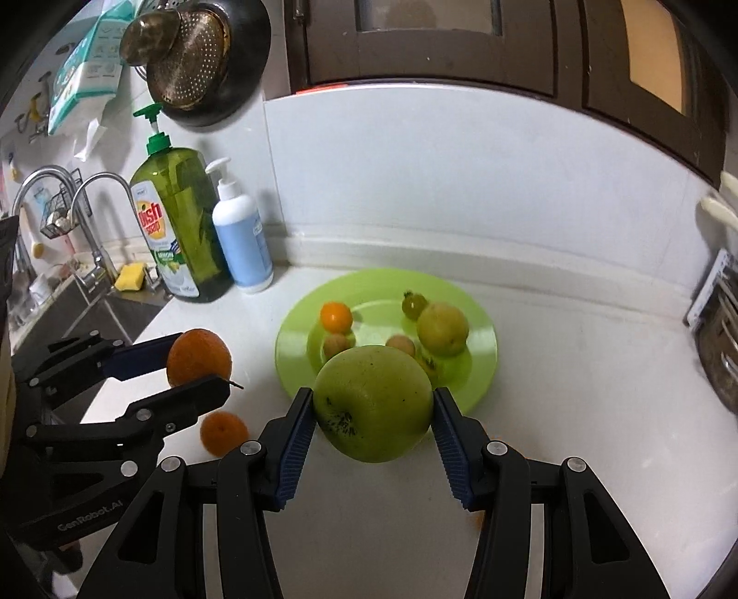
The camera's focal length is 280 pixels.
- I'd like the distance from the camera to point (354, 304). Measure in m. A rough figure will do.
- About 0.33 meters
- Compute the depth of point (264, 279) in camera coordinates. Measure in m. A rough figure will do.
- About 0.36 meters
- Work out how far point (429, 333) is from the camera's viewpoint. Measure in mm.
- About 253 millimeters
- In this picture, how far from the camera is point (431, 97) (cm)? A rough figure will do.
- About 23 centimeters
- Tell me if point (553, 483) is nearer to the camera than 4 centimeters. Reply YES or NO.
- NO
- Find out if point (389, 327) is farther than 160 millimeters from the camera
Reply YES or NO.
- YES
